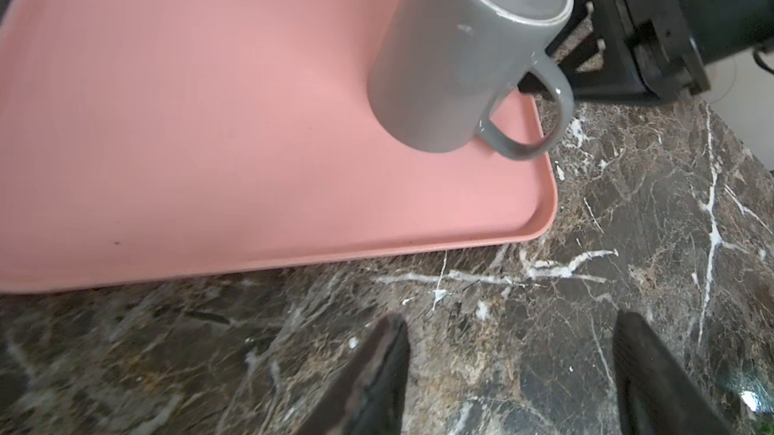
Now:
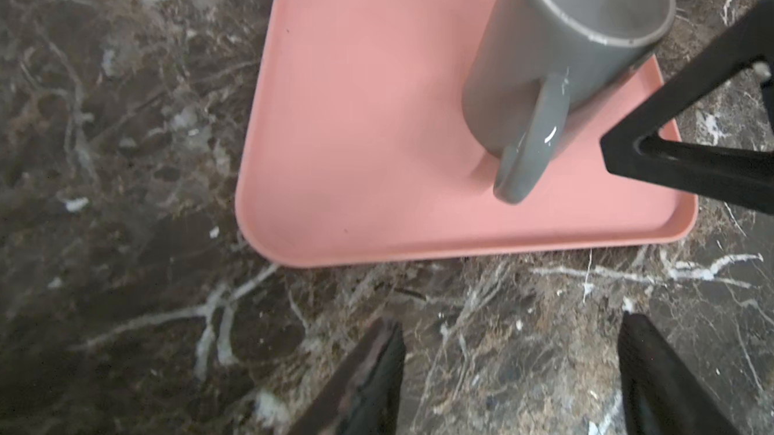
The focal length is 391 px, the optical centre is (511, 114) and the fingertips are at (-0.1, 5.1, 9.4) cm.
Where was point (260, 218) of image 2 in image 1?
out of view
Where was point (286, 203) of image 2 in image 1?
[17, 210]
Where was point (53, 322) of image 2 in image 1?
out of view
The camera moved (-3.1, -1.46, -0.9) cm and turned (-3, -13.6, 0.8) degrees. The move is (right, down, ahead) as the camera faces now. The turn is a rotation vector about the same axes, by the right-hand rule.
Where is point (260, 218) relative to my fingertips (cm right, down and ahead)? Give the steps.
Match in image 1: out of view, so can't triangulate
Estimated depth ≈ 18.7 cm
Right of the camera ≈ -12.1 cm
Down from the camera ≈ 4.6 cm
Offset = (right, down, depth) - fingertips = (-12.1, 4.6, 18.7) - (-0.1, 5.1, 9.4) = (-12.0, -0.5, 9.3) cm
Would closing now pinch that exact spot? no
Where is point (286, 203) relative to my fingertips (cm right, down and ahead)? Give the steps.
Match in image 1: (17, 210)
Lens distortion: small
With the camera's turn undone = (17, 210) rotated by (3, 13.6, -0.8) degrees = (209, 175)
Disparity in x = 209 - 286 = -77 px
Pixels from centre = 209 - 511 = -302 px
Depth = (focal length * move right - pixels from centre * move ahead) / disparity = (391 * (-3.1) - (-302) * (-0.9)) / (-77) = (-1212.1 - 271.8) / (-77) = -1483.9 / (-77) = 19.3 cm
Right of the camera ≈ -11.2 cm
Down from the camera ≈ 4.1 cm
Offset = (right, down, depth) - fingertips = (-11.2, 4.1, 19.3) - (-0.1, 5.1, 9.4) = (-11.1, -1.0, 9.9) cm
Would closing now pinch that exact spot? no
